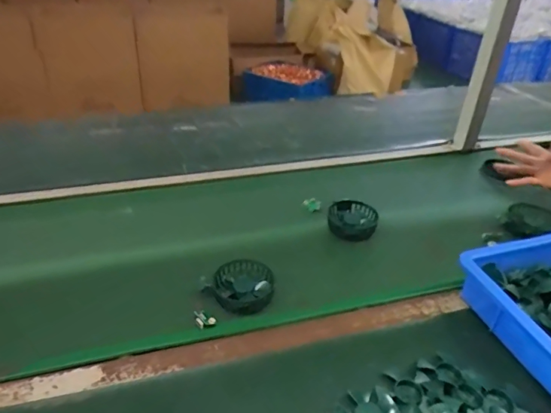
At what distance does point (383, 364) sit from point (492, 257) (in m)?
0.237

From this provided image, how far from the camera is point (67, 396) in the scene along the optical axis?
518 mm

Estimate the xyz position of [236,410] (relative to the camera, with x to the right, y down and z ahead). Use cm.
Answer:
(-4.4, 22.9, 51.8)

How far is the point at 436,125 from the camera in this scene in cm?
123.6

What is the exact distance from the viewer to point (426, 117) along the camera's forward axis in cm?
126.4

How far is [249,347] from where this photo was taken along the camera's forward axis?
1.958 ft

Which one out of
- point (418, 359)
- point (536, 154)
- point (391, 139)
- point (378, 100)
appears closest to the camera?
point (418, 359)

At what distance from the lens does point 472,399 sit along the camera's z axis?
20.28 inches

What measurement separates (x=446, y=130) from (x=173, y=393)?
39.00 inches

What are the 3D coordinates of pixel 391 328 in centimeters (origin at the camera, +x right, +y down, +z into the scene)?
(15.4, 16.3, 61.5)

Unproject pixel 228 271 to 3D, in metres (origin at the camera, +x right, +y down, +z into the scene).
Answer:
(-0.070, 0.097, 0.687)

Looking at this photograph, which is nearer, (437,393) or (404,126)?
(437,393)

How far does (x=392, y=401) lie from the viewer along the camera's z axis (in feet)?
1.662

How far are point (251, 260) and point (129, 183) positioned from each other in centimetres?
35.9

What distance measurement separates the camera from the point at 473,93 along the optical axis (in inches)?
41.11

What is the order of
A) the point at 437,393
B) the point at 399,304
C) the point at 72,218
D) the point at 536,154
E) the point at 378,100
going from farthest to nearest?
the point at 378,100 > the point at 536,154 > the point at 72,218 > the point at 399,304 > the point at 437,393

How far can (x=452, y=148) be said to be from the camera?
1.107 metres

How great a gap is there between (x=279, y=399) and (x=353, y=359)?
0.349 ft

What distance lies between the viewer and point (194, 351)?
582mm

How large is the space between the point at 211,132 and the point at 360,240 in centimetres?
51.4

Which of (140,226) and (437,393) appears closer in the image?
(437,393)

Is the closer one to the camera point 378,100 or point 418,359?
point 418,359

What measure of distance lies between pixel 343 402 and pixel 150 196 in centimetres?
53.5
